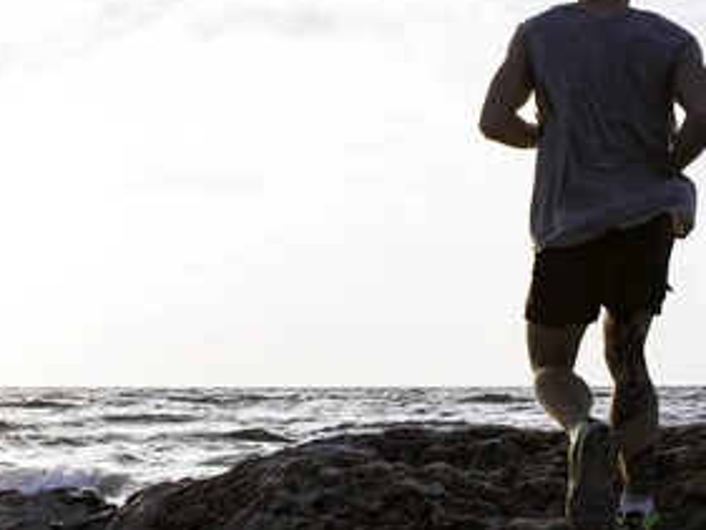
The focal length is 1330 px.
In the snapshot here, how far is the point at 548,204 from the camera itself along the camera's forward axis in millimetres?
3883

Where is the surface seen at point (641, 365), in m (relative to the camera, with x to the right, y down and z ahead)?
(0.82, 0.28, 3.87)

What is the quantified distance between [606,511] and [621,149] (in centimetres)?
101

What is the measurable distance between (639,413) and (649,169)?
0.68 meters

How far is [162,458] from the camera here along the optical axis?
16373 millimetres

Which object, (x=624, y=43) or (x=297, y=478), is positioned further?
(x=297, y=478)

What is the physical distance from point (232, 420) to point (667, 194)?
2187cm

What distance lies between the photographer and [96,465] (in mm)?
15367

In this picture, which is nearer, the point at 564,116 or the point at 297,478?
the point at 564,116

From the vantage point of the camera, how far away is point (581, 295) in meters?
3.81

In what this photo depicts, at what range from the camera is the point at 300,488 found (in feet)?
15.1

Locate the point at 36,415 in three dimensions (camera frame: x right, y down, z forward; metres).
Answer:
(-6.83, 3.26, 28.50)

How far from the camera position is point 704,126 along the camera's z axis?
371 centimetres

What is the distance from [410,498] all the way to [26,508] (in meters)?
1.75

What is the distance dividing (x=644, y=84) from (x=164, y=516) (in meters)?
2.34

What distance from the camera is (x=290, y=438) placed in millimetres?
19325

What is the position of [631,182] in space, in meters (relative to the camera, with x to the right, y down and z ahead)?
(0.77, -0.23, 3.76)

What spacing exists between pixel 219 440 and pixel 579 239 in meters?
16.1

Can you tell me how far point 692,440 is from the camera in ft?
16.8

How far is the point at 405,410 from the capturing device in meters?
30.7

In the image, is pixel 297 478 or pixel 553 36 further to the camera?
pixel 297 478
